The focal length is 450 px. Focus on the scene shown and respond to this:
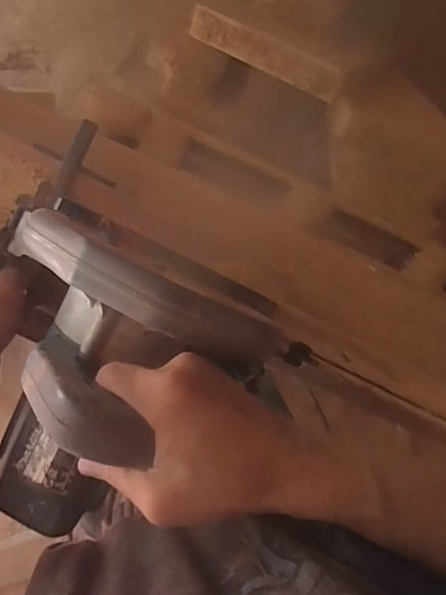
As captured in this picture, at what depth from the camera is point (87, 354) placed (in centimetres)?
30.0

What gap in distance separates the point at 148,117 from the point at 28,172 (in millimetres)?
171

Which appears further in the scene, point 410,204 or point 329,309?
point 410,204

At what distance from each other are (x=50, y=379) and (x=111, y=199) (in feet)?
0.690

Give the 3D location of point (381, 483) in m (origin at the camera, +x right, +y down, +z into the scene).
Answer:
(0.091, 0.107, 0.265)

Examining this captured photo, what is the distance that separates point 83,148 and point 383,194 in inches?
14.22

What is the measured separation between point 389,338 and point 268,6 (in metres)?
0.423

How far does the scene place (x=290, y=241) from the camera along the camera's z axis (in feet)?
1.570

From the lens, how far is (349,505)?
0.258 metres

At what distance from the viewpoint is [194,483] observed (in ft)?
0.787

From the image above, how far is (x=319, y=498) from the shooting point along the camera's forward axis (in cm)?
25.6

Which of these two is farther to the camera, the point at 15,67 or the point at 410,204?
the point at 15,67

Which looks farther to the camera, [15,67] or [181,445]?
[15,67]

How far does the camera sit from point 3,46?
101.5 centimetres

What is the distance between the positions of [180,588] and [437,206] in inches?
19.55

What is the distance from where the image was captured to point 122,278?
10.10 inches

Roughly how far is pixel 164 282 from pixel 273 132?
0.858m

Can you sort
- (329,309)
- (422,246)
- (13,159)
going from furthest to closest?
(422,246) > (329,309) > (13,159)

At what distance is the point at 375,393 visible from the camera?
17.51 inches

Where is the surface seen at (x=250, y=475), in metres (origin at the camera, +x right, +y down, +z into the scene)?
(0.015, 0.096, 0.247)

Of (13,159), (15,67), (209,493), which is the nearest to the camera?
(209,493)

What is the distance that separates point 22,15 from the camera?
0.992 m

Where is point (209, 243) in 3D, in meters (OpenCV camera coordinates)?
(-0.013, -0.053, 0.443)
